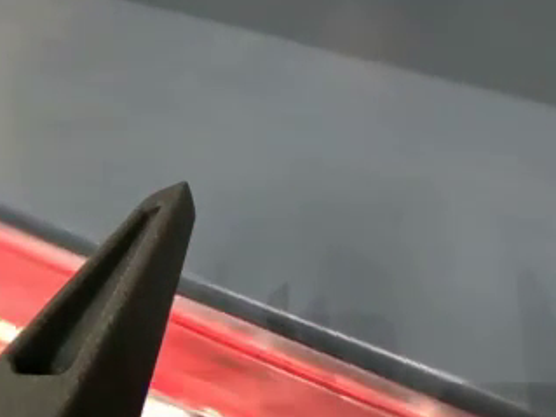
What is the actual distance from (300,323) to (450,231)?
0.224ft

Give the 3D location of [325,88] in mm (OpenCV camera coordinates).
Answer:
(23, -57, 274)

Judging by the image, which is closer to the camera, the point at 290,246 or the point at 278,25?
the point at 290,246

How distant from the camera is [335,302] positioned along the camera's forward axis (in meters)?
0.201

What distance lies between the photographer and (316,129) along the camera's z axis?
25.7 cm

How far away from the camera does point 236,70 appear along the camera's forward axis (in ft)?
0.936

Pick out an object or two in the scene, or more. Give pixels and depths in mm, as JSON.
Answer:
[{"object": "red strip", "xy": [257, 363], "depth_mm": 196}]

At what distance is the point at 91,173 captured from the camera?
250mm

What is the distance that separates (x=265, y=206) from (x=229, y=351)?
61mm

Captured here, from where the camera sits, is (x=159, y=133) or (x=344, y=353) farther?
(x=159, y=133)

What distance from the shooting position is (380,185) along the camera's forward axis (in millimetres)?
232

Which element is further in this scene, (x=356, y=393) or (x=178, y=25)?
(x=178, y=25)

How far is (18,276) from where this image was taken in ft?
0.794

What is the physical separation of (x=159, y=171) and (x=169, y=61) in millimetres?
71

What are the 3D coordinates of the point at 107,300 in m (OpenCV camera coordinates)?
(-0.026, 0.015, 0.095)

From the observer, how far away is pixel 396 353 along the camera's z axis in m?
0.186

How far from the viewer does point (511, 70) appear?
0.267 metres

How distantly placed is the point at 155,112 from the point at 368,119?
3.78 inches
